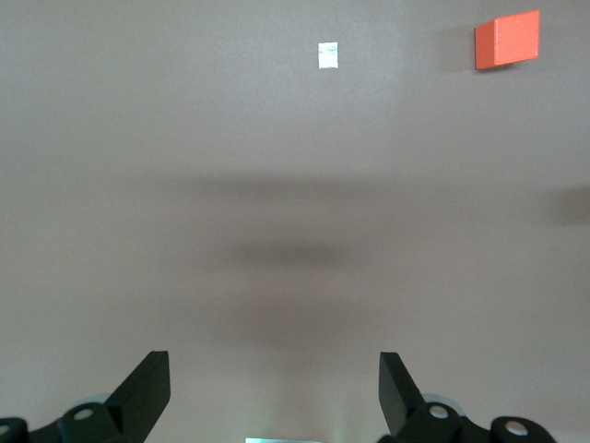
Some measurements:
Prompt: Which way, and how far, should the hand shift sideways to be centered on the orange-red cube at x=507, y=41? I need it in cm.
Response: Close to 24.8 centimetres to the right.

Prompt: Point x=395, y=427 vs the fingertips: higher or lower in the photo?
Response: In the photo, point x=395, y=427 appears lower than the fingertips.

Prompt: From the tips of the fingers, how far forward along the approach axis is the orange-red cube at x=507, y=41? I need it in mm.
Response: Something like 261 millimetres.

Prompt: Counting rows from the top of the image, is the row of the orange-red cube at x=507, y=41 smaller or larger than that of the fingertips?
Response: The row number is smaller for the orange-red cube at x=507, y=41.

